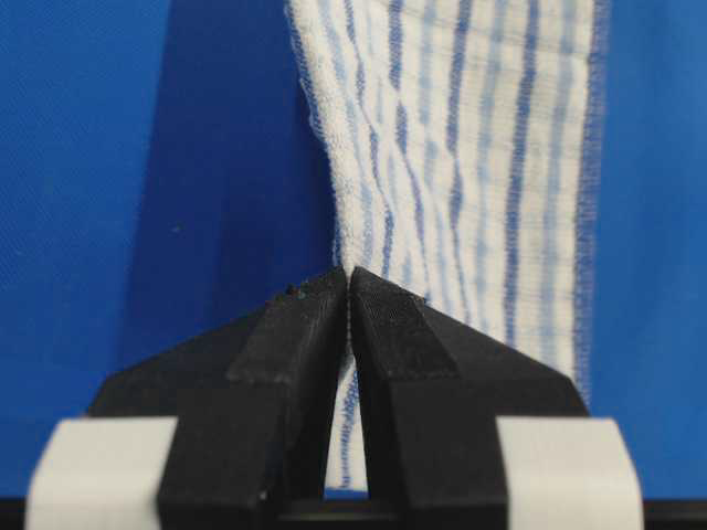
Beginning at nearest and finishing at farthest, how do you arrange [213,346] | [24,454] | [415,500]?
[415,500]
[213,346]
[24,454]

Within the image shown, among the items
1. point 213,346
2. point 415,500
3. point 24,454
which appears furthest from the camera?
point 24,454

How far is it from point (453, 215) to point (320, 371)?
134 millimetres

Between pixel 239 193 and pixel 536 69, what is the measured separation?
0.383ft

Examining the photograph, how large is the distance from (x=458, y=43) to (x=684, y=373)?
0.14 m

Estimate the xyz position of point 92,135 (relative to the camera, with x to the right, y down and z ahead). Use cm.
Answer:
(-8.2, -4.2, 23.3)

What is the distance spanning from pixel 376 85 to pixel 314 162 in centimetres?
3.3

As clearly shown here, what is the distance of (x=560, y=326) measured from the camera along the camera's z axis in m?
0.25

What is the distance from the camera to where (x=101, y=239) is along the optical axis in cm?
22.9

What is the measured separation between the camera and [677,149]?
263mm

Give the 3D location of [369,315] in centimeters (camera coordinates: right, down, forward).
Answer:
(0.5, 1.0, 12.3)

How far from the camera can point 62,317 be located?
0.734 ft

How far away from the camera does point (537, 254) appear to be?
9.83 inches

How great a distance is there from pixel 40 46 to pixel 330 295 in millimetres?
159

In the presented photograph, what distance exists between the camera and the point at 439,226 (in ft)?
0.78

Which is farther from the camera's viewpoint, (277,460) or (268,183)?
(268,183)

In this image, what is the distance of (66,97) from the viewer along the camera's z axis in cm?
23.3

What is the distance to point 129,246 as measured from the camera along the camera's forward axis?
229mm

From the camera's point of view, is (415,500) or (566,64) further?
(566,64)

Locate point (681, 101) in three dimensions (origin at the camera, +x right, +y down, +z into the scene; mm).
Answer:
(129, -61, 266)

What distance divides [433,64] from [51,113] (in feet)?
0.43

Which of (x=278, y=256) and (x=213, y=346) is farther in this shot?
(x=278, y=256)

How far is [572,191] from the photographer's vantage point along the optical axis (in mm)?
254
